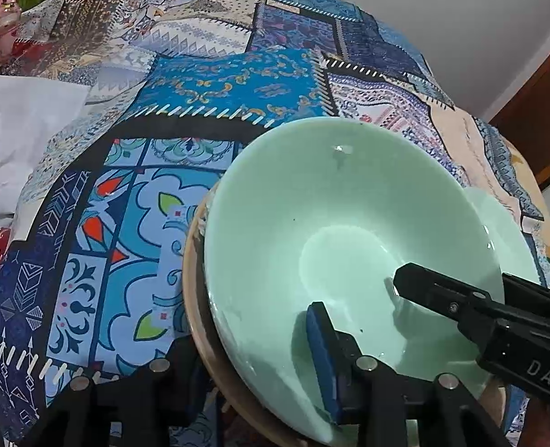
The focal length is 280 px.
Question: Depth to the spot at x=76, y=348, please. In centimetres, please.
Answer: 10.4 centimeters

Question: Which object lies further away from the lens, the mint-green bowl at x=337, y=239 or the spot at x=301, y=10? Not visible? Then just say N/A.
Answer: The spot at x=301, y=10

